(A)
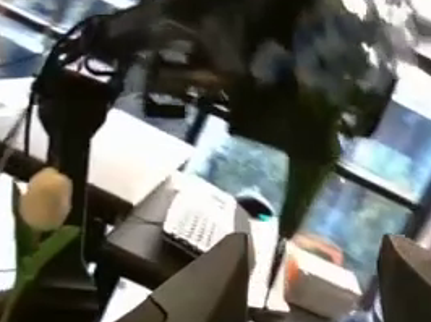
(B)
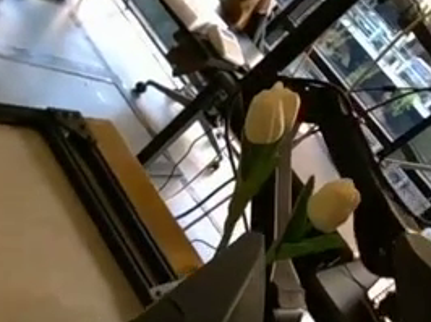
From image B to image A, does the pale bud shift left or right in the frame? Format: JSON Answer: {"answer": "left"}
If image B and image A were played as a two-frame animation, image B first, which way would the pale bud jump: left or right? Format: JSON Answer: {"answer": "left"}
